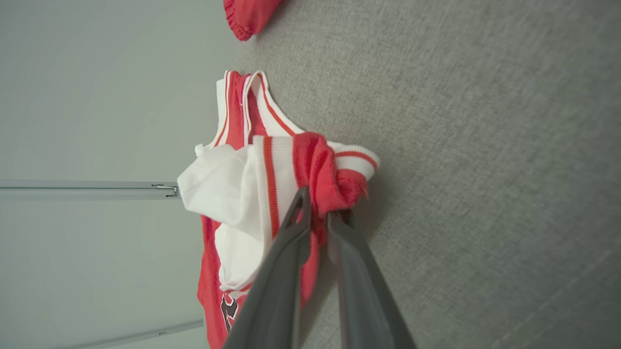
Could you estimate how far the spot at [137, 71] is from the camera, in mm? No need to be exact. 567 millimetres
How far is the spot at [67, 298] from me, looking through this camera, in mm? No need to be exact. 761 millimetres
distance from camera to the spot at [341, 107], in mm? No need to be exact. 124 millimetres
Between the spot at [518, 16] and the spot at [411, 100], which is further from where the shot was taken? the spot at [411, 100]
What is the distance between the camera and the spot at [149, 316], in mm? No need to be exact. 978 millimetres
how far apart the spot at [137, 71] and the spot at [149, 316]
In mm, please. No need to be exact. 985 millimetres
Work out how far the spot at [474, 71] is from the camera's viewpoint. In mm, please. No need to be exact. 78 millimetres
